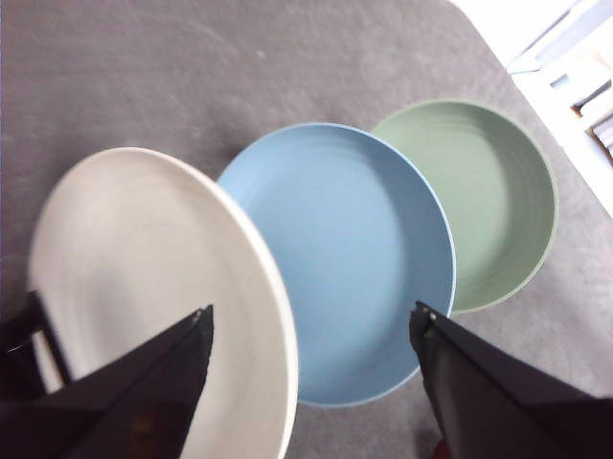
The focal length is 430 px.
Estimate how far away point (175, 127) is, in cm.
44.6
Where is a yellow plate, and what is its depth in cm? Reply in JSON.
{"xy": [144, 287], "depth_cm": 26.5}
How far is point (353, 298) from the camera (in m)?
0.322
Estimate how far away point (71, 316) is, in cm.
26.5
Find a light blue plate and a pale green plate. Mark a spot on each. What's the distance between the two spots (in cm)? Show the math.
Light blue plate: pixel (353, 258), depth ≈ 32.4 cm
Pale green plate: pixel (479, 192), depth ≈ 41.0 cm
Difference in the image plane ≈ 13.8 cm
Depth difference = 41.0 - 32.4 = 8.6 cm
Distance = √(difference in the image plane² + depth difference²) = √(13.8² + 8.6²) = 16.3 cm
